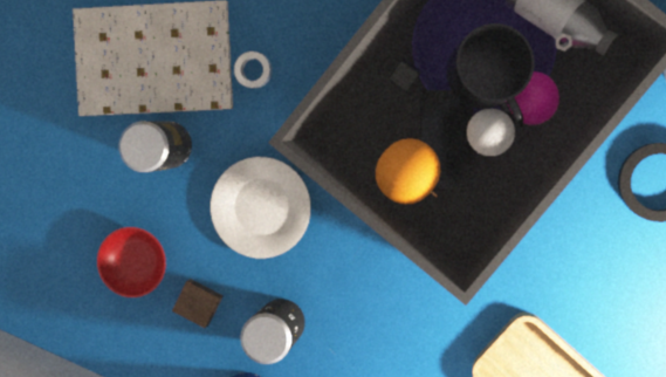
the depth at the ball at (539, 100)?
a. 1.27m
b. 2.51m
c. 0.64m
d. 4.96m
a
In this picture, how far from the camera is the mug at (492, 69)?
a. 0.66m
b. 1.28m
b
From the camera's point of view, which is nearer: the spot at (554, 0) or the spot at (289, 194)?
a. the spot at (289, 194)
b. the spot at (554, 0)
b
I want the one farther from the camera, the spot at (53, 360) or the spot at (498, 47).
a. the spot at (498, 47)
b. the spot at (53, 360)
b
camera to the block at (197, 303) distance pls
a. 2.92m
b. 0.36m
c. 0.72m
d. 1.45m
d
